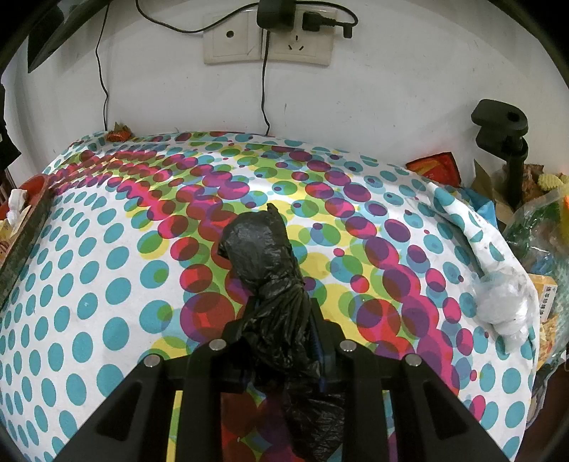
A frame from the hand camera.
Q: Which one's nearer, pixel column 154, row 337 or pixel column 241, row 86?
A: pixel column 154, row 337
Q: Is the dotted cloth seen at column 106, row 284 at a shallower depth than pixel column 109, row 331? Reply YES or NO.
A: NO
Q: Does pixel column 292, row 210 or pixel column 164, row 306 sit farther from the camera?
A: pixel column 292, row 210
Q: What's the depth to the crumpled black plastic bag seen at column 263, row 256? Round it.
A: 4 inches
